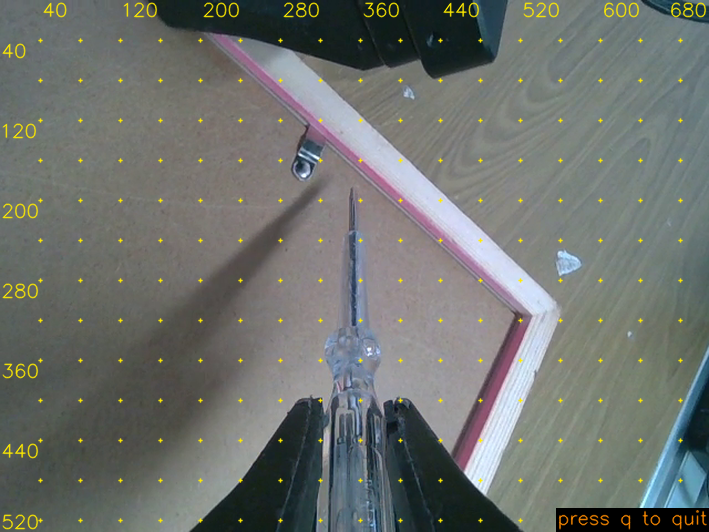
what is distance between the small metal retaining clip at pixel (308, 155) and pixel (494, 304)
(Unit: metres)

0.107

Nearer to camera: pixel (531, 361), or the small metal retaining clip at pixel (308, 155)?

small metal retaining clip at pixel (308, 155)

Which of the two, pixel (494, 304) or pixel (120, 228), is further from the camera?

pixel (494, 304)

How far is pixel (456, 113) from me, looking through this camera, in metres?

0.206

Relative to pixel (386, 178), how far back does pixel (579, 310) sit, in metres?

0.046

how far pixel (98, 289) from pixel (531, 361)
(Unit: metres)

0.180

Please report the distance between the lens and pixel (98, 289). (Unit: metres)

0.132

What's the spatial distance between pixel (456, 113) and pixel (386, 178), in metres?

0.057

